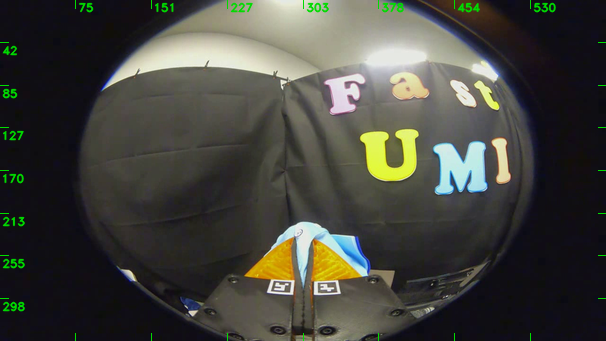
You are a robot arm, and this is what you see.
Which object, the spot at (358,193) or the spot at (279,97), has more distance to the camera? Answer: the spot at (279,97)
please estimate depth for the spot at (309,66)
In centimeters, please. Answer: approx. 197.6 centimeters
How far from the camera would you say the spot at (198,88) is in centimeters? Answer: approx. 56.5 centimeters
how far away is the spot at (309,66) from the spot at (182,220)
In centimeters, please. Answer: approx. 288.0 centimeters
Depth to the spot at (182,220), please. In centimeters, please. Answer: approx. 53.3 centimeters
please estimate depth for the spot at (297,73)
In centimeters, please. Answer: approx. 169.5 centimeters
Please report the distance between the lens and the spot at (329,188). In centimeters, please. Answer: approx. 89.7 centimeters
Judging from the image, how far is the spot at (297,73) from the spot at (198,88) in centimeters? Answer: approx. 163.3 centimeters
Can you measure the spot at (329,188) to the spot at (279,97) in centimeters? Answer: approx. 82.2 centimeters
